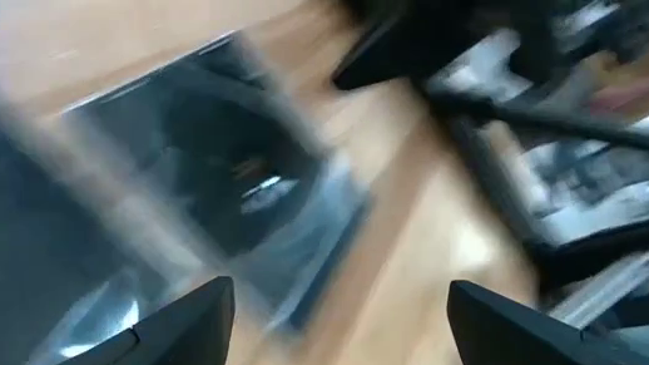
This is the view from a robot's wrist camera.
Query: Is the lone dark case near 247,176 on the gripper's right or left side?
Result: left
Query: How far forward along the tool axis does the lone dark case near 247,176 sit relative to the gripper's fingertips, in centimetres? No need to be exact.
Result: 13
